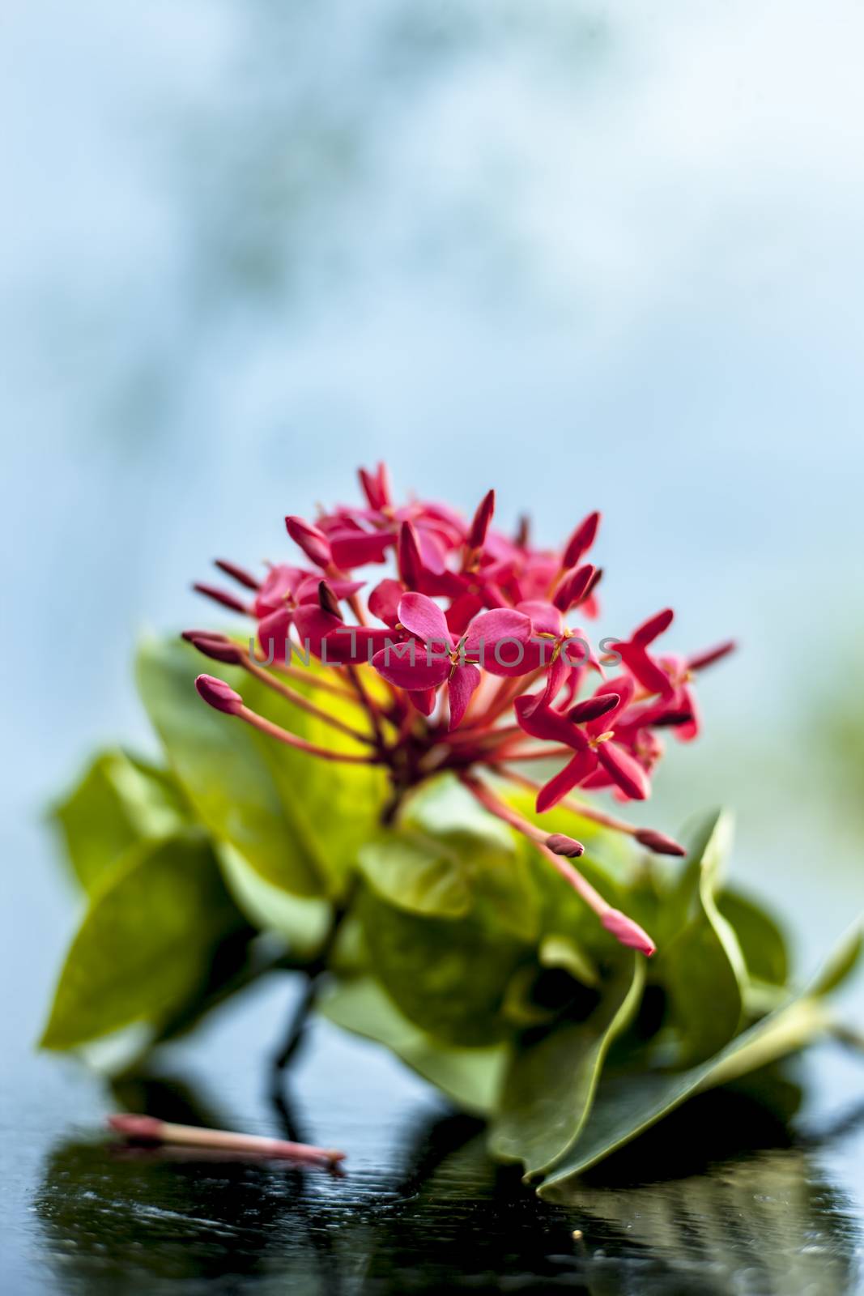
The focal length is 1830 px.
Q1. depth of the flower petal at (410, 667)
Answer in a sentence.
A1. The distance from the camera to the flower petal at (410, 667) comes out to 242mm.

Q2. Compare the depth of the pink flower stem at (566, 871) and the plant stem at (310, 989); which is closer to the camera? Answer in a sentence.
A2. Of the pink flower stem at (566, 871) and the plant stem at (310, 989), nearest the camera position is the pink flower stem.

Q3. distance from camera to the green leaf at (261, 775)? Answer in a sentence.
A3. Along the camera's viewing axis, the green leaf at (261, 775) is 313mm out.

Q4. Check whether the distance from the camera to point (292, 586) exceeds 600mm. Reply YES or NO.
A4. NO

